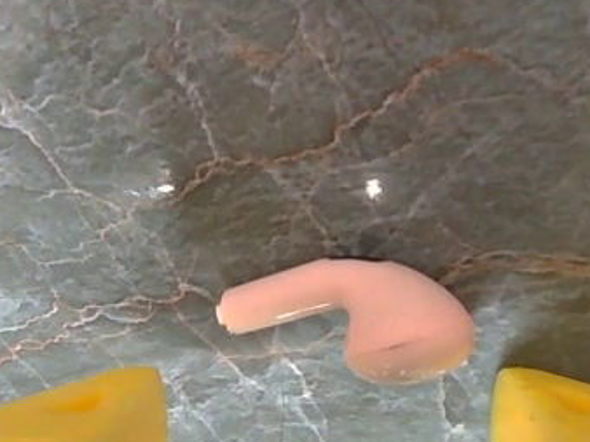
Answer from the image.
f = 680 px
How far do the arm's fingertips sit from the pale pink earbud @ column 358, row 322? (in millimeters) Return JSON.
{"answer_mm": 15}
